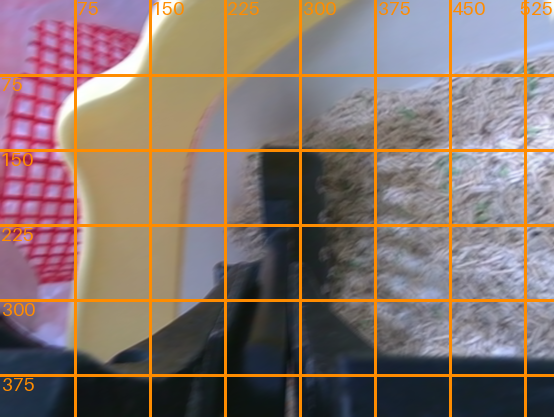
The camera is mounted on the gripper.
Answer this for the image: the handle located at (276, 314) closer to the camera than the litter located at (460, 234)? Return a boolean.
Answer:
True
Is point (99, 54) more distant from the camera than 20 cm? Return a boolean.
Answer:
True
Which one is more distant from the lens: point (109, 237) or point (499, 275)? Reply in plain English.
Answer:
My answer is point (109, 237).
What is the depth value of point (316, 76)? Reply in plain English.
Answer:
Point (316, 76) sits about 23.6 cm away.
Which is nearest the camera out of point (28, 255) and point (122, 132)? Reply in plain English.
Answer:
Point (122, 132) is closer to the camera.
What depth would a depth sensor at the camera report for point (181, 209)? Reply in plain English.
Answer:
Looks like 28.4 cm.
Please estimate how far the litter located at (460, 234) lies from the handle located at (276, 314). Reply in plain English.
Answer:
Somewhere around 12.8 cm.
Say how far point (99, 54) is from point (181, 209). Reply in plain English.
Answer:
Looks like 11.3 cm.
